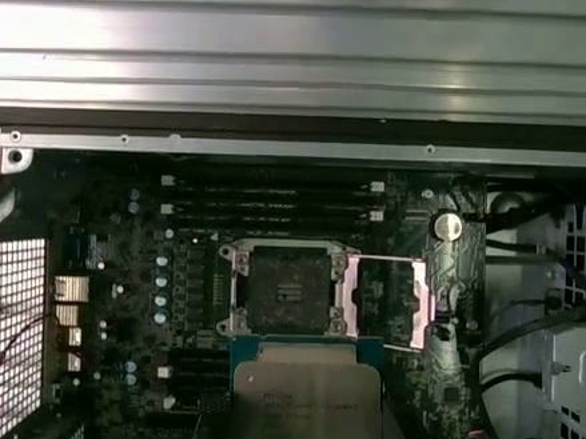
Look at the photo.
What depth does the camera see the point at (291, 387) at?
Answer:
15.4 centimetres.
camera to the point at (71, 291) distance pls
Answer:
It's roughly 35.3 centimetres from the lens.
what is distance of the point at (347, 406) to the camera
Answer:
About 15.3 centimetres from the camera.
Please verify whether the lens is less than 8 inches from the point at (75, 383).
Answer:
Nope.
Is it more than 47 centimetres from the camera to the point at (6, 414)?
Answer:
Nope.
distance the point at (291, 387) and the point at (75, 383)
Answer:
My estimate is 27.4 centimetres.
